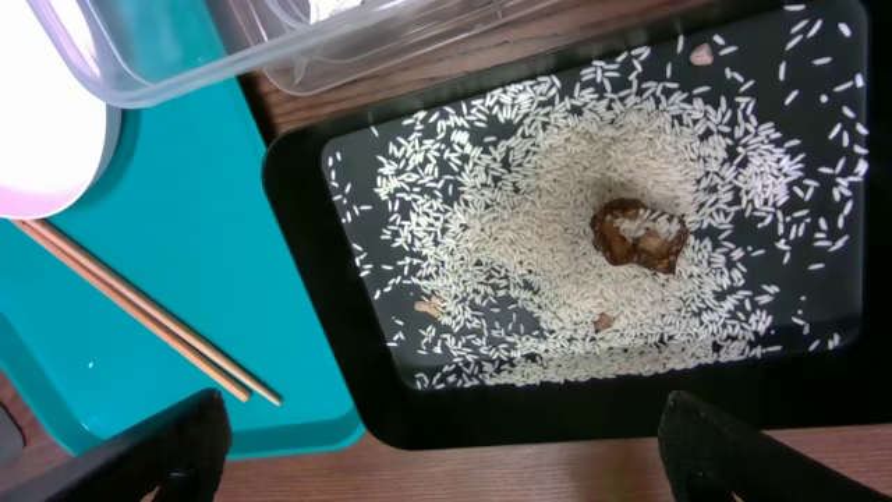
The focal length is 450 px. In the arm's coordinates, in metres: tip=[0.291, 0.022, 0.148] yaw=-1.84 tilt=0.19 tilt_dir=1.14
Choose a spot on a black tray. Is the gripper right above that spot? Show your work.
Black tray: pixel (806, 391)
Where the gripper would land: (499, 204)
Offset right in the image ≈ 0.158 m
Offset up in the image ≈ -0.081 m
Image right, in the arm's axes = (cos(yaw), sin(yaw)) = (cos(-1.84), sin(-1.84)) = (-0.266, -0.964)
Image up, in the arm's axes = (-sin(yaw), cos(yaw)) = (0.964, -0.266)
Move = offset right × image right + offset up × image up = 0.158 × (-0.266, -0.964) + (-0.081) × (0.964, -0.266) = (-0.120, -0.131) m
Goal = tip + move = (0.291, 0.022) + (-0.120, -0.131) = (0.171, -0.109) m
Distance to move = √((-0.120)² + (-0.131)²) = 0.178 m
Lined up (within 0.02 m)? 0.178 ≥ 0.02, so no
